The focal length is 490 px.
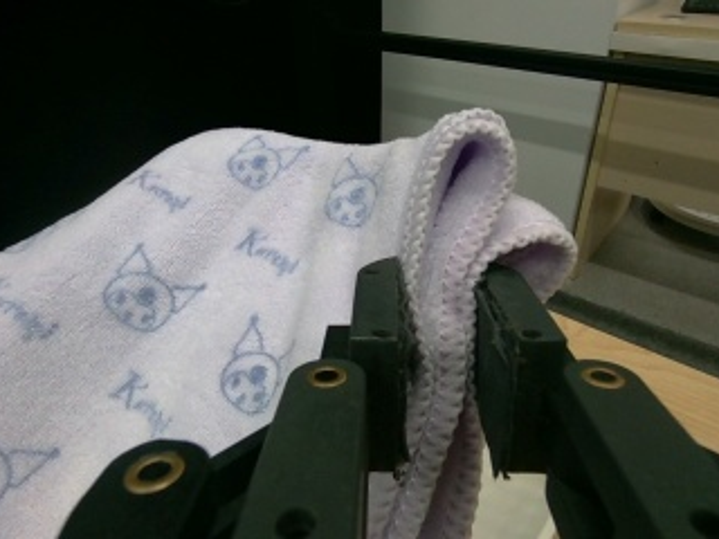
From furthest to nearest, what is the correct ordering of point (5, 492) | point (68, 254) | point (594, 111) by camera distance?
point (594, 111), point (68, 254), point (5, 492)

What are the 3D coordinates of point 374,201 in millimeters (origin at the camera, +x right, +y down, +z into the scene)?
(4, -18, 129)

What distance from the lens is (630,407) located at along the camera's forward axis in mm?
60

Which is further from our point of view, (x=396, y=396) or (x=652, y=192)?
(x=652, y=192)

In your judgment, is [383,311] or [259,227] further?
[259,227]

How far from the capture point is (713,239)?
5.185 ft

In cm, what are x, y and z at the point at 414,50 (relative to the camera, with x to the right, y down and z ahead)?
(12.8, -50.5, 111.5)

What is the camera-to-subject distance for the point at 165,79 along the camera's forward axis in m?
0.962

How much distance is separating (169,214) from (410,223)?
9.8 centimetres

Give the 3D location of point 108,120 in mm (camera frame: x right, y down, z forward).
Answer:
(-448, -269, 904)

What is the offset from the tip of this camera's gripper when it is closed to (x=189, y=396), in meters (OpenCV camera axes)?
(-0.058, 0.025, 0.011)

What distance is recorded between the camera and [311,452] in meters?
0.057

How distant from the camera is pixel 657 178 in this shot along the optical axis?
1.185m

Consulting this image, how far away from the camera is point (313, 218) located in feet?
0.485

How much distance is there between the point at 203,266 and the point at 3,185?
32.50 inches

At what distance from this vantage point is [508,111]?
1.314 metres

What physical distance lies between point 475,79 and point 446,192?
136.3 cm

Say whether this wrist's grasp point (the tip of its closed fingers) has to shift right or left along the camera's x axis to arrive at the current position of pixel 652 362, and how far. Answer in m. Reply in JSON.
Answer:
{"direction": "right", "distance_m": 0.236}

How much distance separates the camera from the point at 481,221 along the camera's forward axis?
0.092m

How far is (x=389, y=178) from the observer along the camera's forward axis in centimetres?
12.1

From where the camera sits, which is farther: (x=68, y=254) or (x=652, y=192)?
(x=652, y=192)

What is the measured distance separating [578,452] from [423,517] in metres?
0.043

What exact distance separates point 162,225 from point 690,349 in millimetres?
1388

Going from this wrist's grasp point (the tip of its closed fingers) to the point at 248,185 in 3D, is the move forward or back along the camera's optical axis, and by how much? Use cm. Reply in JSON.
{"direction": "forward", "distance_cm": 5.5}

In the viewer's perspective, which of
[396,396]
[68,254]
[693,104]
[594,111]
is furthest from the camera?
[594,111]

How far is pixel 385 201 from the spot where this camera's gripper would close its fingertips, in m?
0.027
